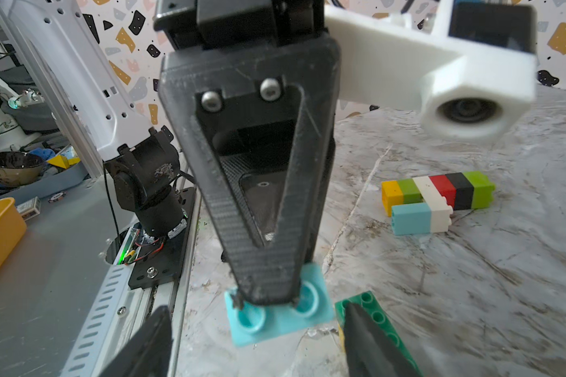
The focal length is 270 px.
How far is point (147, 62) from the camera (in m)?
0.624
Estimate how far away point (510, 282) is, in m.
0.255
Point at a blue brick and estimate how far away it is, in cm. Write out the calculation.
Location: (412, 216)
Opposite edges: (410, 204), (412, 233)
Size in the image = sqrt((412 - 410)^2 + (233 - 204)^2) = 29 px
Actual size ≈ 3.4 cm
Depth = focal length * actual size / size in the image = 270 * 3.4 / 29 = 31.7 cm
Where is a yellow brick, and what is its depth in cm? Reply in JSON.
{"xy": [390, 188], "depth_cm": 35.3}
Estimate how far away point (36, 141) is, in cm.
111.1
